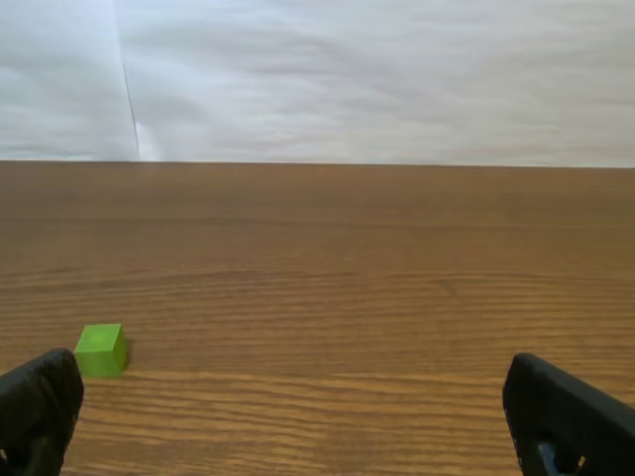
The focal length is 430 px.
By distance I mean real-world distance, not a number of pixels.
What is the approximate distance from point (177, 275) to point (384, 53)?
1.248 feet

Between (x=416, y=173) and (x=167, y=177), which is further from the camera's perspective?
(x=416, y=173)

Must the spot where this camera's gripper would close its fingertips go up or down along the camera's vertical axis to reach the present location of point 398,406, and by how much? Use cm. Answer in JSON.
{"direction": "down", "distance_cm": 8.3}

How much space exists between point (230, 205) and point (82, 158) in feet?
0.896

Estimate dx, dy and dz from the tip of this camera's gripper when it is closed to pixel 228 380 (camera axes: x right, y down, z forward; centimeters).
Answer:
(-5.8, 7.1, 20.4)

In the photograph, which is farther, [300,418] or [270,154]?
[270,154]

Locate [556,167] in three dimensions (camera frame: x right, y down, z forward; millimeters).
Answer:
(350, -104, 654)

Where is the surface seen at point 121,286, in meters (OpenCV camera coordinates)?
(-0.180, 0.044, 0.384)

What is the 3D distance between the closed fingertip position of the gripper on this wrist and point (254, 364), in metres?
0.231

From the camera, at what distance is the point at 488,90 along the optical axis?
0.588 meters

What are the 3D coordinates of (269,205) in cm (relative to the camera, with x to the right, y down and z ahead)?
(-5.9, -3.9, 52.3)

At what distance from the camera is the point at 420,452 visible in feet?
0.862

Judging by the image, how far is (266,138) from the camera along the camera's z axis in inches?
24.13

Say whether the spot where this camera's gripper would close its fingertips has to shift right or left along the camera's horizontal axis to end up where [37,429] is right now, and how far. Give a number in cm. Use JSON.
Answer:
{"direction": "left", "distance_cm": 5.0}

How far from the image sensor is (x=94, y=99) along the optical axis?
0.574 meters

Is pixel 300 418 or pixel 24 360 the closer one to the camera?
pixel 300 418

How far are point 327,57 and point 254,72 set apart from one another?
0.096m

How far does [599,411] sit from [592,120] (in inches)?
26.29

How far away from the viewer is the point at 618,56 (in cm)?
56.9

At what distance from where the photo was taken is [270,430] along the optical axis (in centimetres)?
27.0

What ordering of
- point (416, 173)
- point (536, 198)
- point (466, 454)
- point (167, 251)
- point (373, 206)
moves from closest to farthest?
point (466, 454), point (167, 251), point (373, 206), point (536, 198), point (416, 173)

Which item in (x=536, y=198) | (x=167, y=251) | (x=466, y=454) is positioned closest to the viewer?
(x=466, y=454)

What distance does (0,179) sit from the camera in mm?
560

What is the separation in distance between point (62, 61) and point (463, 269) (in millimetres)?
556

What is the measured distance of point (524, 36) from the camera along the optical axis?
1.808 ft

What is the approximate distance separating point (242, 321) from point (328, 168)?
0.326 metres

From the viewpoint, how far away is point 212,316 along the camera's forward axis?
1.167 ft
